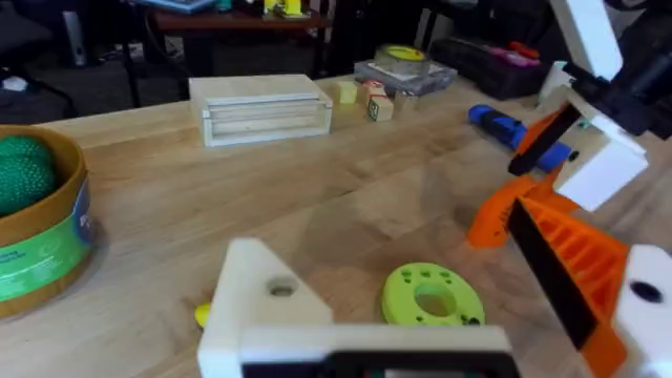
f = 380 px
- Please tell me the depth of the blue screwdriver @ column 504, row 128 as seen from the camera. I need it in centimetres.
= 62
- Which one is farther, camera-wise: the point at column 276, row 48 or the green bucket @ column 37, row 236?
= point at column 276, row 48
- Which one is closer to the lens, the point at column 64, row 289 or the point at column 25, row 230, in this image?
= point at column 25, row 230
